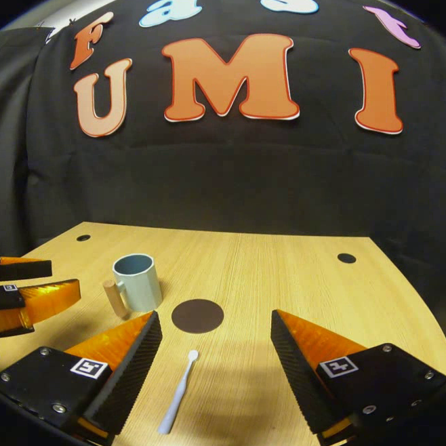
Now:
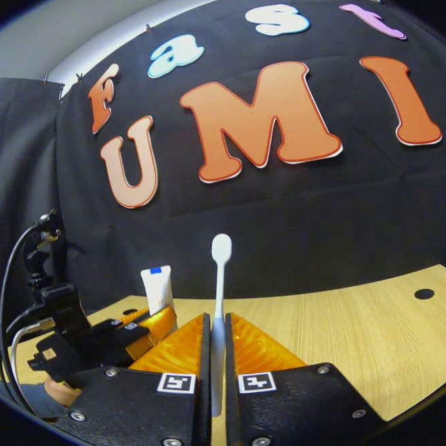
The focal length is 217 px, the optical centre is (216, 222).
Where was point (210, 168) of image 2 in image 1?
[175, 109]
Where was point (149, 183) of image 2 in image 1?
[116, 116]
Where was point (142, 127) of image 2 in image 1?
[119, 68]
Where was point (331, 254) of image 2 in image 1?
[267, 201]
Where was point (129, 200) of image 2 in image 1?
[93, 130]
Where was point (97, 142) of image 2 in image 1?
[73, 77]
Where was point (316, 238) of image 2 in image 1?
[257, 185]
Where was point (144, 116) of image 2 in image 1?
[125, 59]
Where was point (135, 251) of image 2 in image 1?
[92, 179]
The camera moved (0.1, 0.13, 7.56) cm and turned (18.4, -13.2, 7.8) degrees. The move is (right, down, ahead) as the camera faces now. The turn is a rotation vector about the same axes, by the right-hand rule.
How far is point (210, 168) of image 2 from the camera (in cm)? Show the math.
Match in image 1: (175, 109)
Lens distortion: too large to triangulate
Depth by eye ≈ 55.1 cm
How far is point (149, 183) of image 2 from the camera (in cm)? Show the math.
Match in image 1: (116, 116)
Lens distortion: too large to triangulate
Depth by eye ≈ 66.2 cm
